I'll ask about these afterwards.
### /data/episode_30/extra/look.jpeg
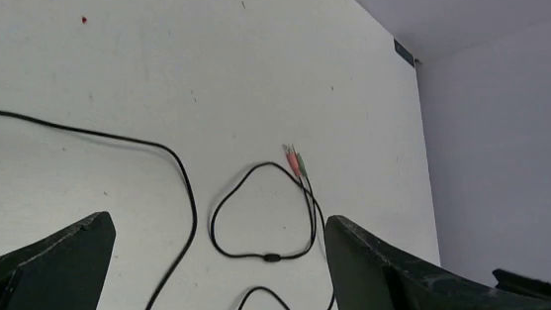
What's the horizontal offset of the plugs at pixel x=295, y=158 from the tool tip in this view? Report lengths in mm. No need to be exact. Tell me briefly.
Approximately 87 mm to the right.
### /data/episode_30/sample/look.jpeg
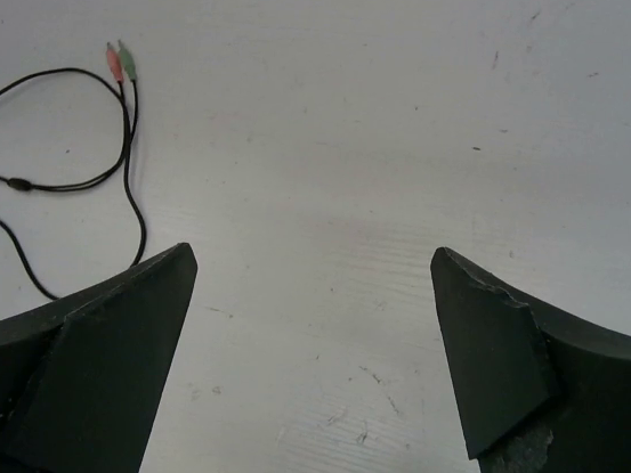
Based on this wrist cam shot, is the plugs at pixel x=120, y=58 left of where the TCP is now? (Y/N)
Y
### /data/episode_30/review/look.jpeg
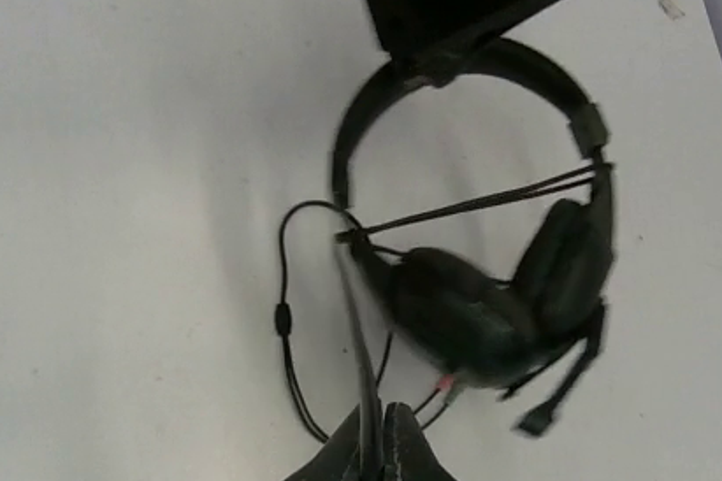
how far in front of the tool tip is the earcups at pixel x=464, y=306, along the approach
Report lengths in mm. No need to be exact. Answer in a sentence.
I'd say 149 mm.
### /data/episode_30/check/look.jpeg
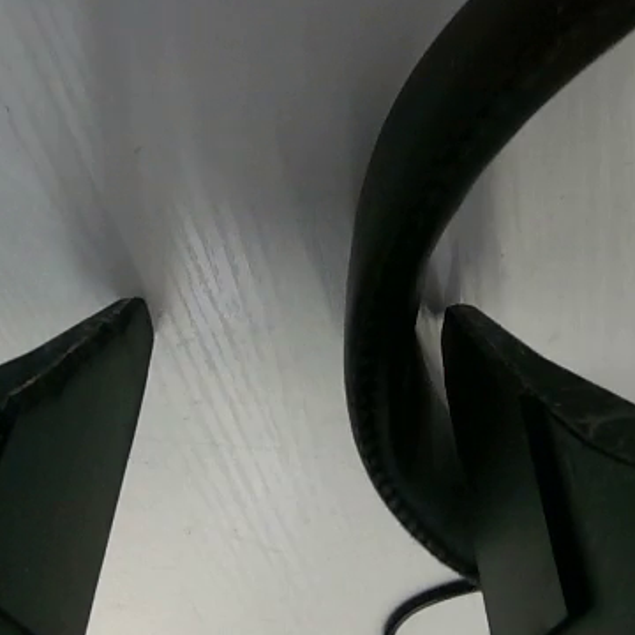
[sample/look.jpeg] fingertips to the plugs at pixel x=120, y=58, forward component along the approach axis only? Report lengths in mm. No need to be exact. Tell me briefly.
Roughly 270 mm ahead of the tips.
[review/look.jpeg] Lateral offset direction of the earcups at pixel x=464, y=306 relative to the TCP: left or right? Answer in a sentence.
I'm going with right.
